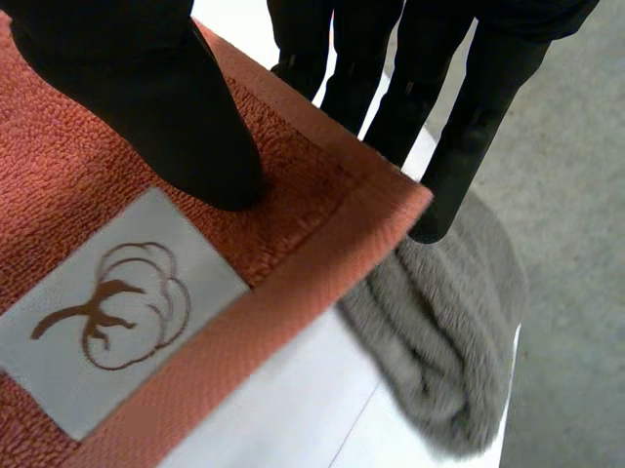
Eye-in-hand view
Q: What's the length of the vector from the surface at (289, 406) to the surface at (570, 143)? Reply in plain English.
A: ~54.1 cm
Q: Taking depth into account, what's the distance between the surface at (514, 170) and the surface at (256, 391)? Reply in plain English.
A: I'd say 53.9 cm.
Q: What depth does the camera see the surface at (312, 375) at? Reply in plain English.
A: Looks like 22.8 cm.
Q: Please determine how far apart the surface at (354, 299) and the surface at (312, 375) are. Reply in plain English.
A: Roughly 5.4 cm.
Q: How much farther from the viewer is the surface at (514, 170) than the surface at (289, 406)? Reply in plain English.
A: by 37.2 cm
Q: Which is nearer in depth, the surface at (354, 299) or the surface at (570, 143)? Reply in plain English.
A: The surface at (354, 299).
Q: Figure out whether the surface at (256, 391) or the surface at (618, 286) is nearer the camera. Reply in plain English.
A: That would be the surface at (256, 391).
